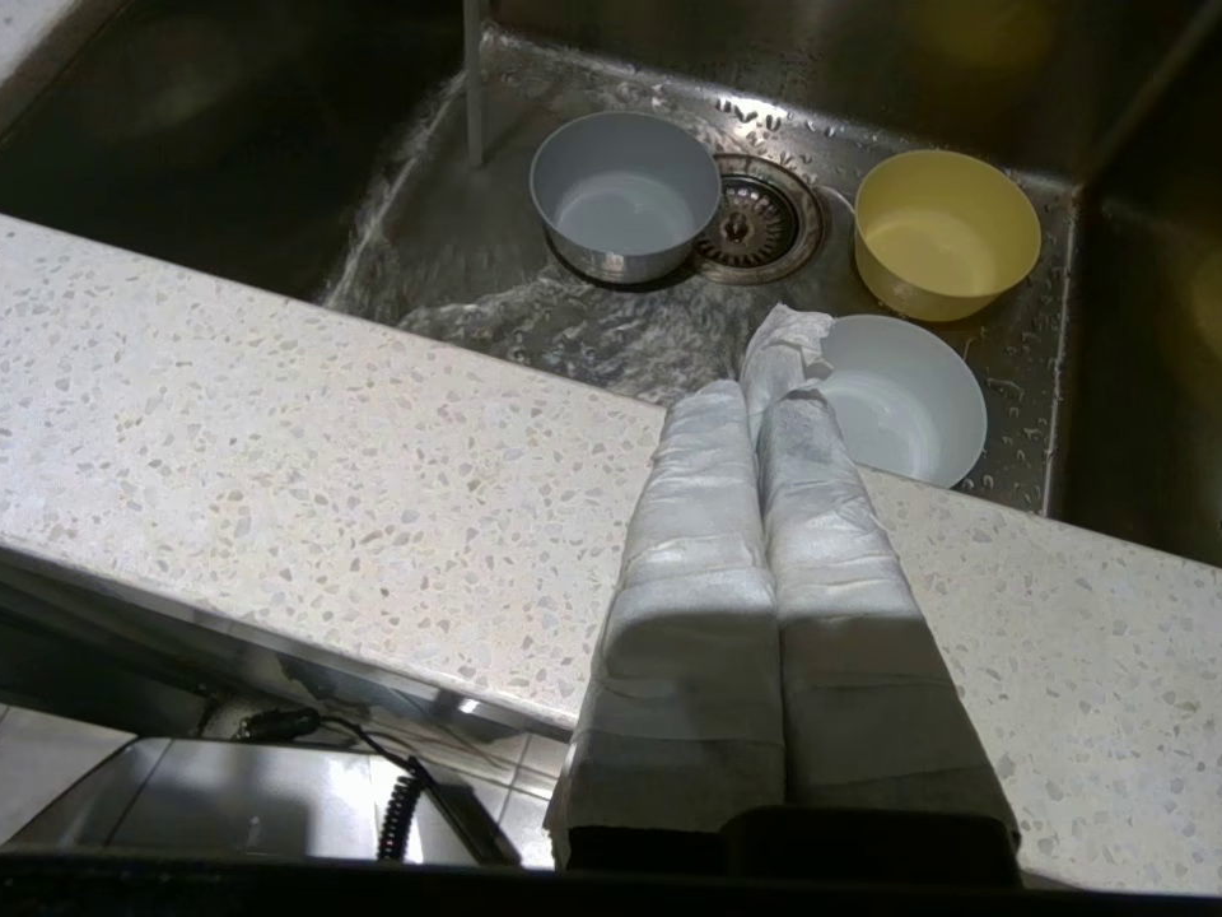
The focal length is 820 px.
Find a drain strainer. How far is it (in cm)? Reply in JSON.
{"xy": [758, 243], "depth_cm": 55.1}
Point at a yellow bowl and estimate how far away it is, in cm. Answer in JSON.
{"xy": [950, 231], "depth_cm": 55.0}
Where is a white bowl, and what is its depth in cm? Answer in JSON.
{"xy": [899, 386], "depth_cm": 49.6}
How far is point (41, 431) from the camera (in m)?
0.233
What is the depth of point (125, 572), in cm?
21.6
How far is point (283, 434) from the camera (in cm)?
23.7
